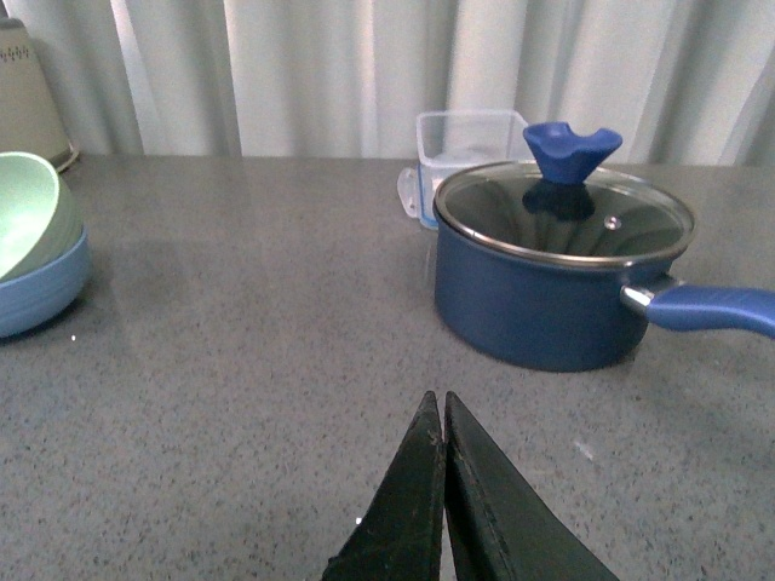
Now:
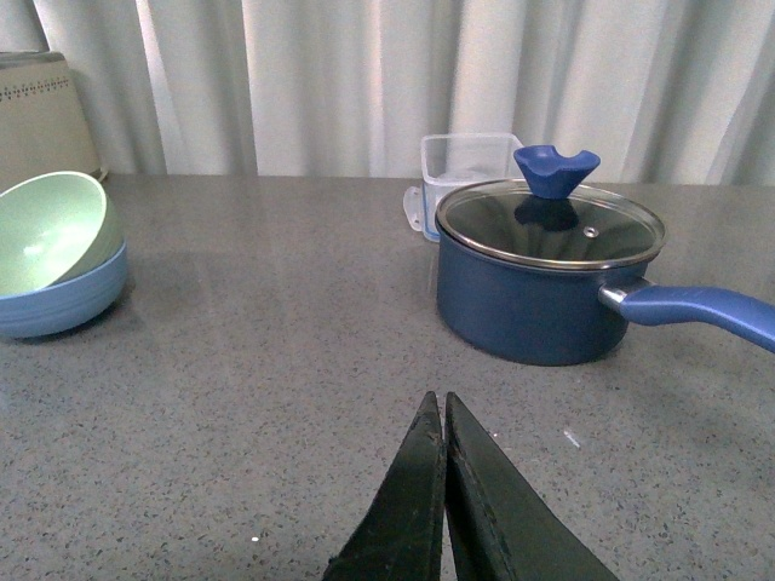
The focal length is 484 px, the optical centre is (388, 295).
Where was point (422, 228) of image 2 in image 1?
[417, 214]
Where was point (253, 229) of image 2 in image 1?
[235, 215]
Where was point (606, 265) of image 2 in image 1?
[629, 262]
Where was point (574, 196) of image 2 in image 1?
[590, 181]
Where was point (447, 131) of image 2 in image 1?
[444, 108]
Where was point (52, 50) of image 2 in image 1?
[10, 16]
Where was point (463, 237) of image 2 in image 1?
[464, 228]
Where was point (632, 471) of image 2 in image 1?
[661, 500]
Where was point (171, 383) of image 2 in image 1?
[135, 394]
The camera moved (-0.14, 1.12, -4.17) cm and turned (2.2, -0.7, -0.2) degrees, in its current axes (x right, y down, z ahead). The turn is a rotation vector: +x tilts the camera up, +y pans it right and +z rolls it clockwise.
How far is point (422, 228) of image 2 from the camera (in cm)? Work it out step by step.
In image 1: (417, 214)
Lens distortion: small
Without the rotation = (417, 214) rotated by (-2.2, 0.7, 0.2) degrees = (423, 233)
Parallax in y = 233 - 228 = 5 px, too small to triangulate
Depth by eye ≈ 57.6 cm
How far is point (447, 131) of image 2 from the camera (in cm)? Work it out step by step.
In image 1: (444, 108)
Lens distortion: small
Without the rotation = (444, 108) rotated by (-2.2, 0.7, 0.2) degrees = (450, 129)
Parallax in x = 450 - 447 = 3 px, too small to triangulate
Depth by eye ≈ 74.8 cm
